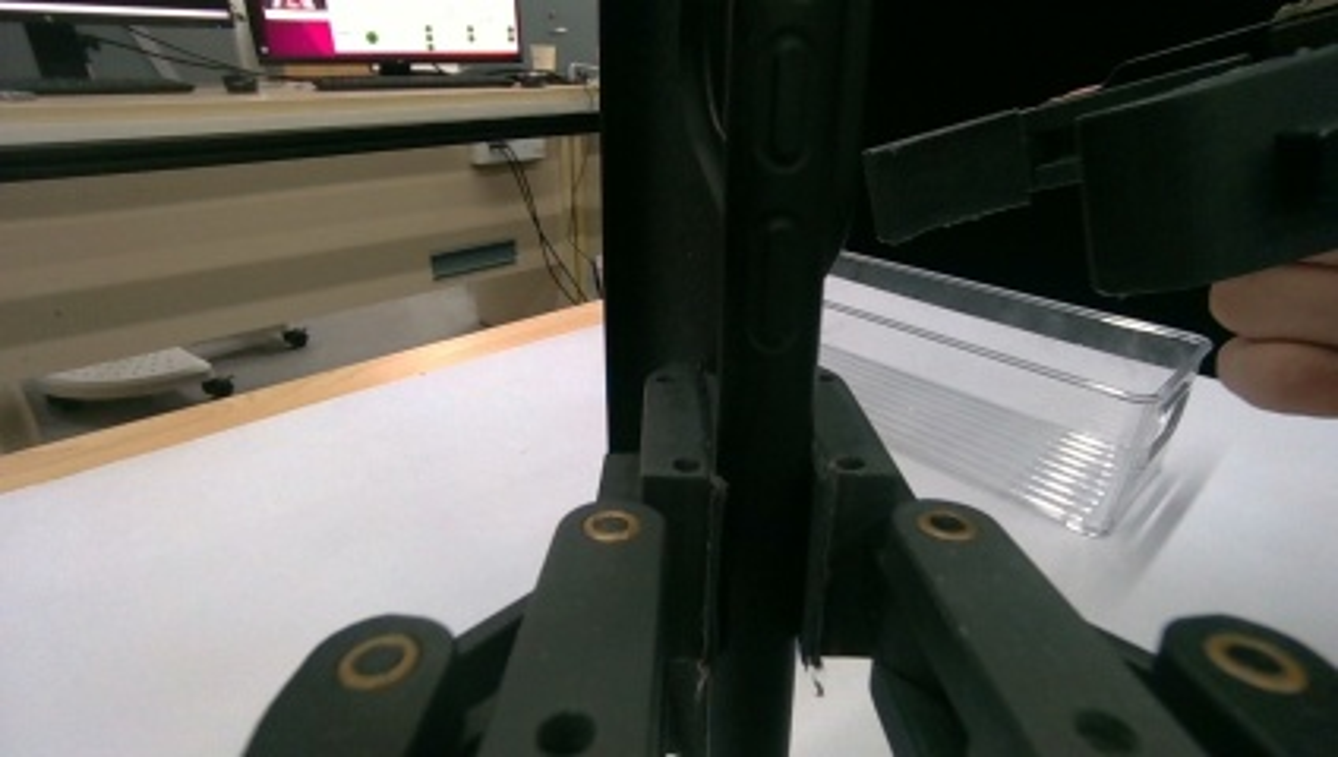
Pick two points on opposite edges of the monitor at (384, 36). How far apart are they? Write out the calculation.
Physical span ≈ 60.3 cm
Endpoints: (254, 36), (519, 36)
Span in the image = 519 - 254 = 265 px
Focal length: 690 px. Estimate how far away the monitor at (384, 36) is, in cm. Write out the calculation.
Distance = focal length × physical span / span in the image = 690 × 60.3 / 265 = 157.0 cm
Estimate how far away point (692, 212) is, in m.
0.108
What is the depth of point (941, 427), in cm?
36.1
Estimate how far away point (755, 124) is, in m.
0.068
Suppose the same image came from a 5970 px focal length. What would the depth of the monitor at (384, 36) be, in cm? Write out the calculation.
Distance = focal length × physical span / span in the image = 5970 × 60.3 / 265 = 1358.5 cm
